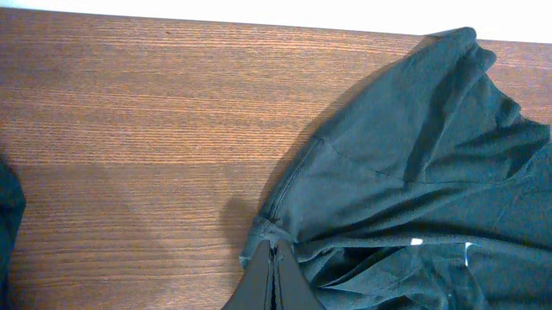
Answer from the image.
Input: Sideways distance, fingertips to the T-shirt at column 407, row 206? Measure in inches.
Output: Just about 5.4 in right.
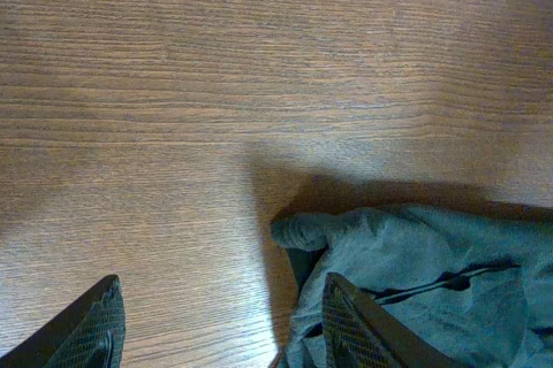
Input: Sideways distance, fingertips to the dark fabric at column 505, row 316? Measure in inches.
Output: Just about 9.4 in right.
